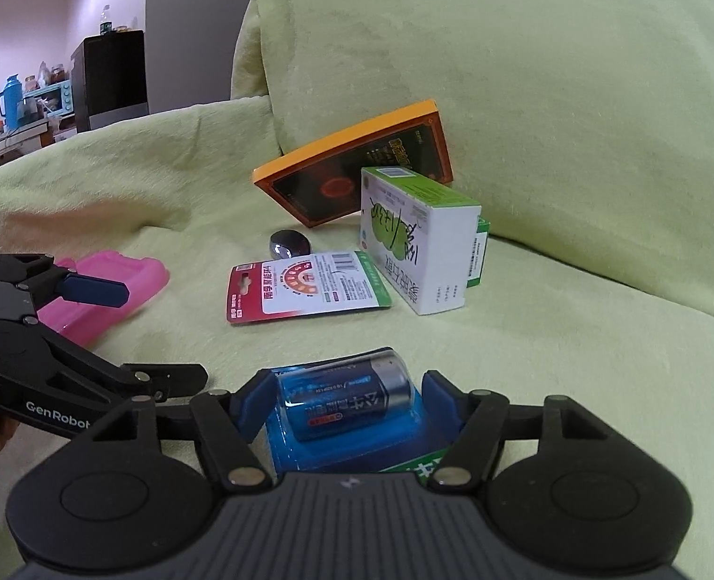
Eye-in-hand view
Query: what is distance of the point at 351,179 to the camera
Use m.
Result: 0.319
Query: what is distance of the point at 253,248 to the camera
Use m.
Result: 0.337
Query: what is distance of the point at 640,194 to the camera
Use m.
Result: 0.246
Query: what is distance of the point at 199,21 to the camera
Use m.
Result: 1.261
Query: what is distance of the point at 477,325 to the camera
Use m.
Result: 0.235
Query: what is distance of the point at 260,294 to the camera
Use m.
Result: 0.244
